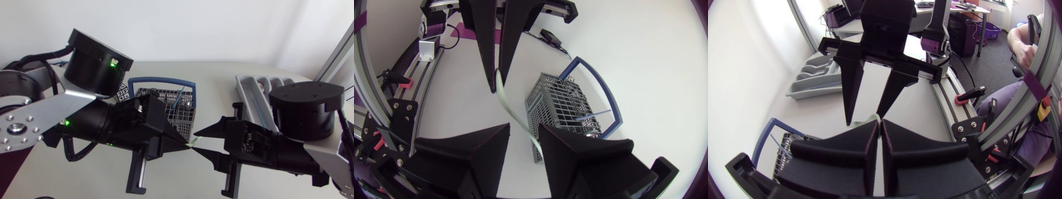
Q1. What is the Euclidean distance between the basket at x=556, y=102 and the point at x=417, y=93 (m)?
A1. ~0.334 metres

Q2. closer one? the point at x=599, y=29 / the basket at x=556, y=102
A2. The basket at x=556, y=102, I think.

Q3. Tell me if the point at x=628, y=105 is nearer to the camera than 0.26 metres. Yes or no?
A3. No

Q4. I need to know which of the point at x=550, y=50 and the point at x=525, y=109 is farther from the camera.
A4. It would be the point at x=550, y=50.

